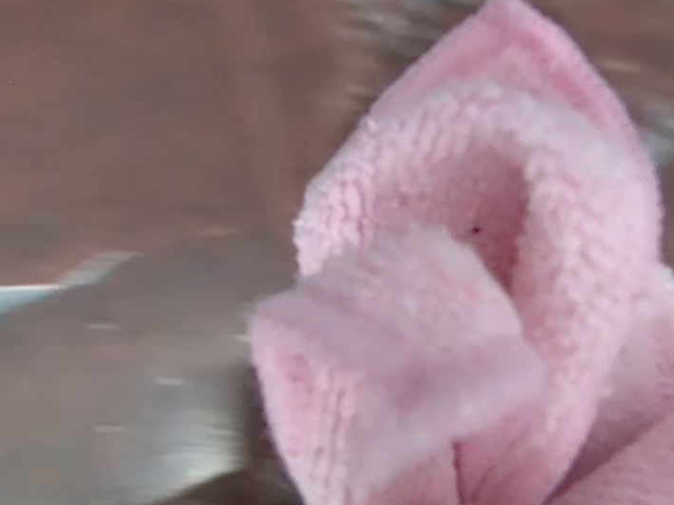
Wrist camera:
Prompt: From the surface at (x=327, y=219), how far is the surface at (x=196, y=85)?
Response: 3.4cm

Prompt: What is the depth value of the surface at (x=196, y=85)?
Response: 10.6cm

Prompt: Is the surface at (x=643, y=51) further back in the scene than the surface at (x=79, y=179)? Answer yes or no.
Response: No

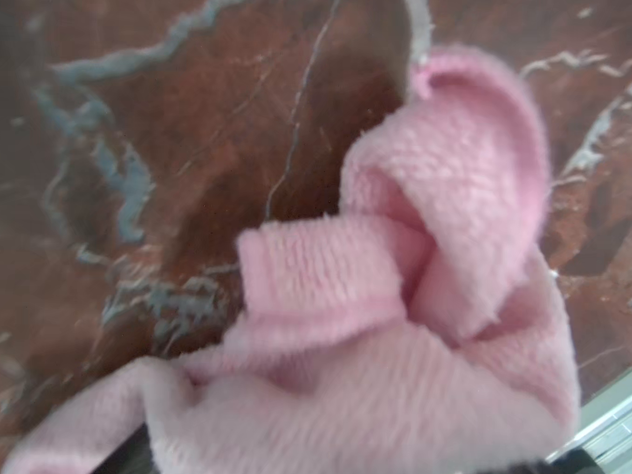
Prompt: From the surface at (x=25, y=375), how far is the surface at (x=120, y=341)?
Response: 2.9cm

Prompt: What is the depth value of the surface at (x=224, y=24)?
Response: 6.9cm

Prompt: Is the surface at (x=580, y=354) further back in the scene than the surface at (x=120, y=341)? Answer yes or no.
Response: Yes

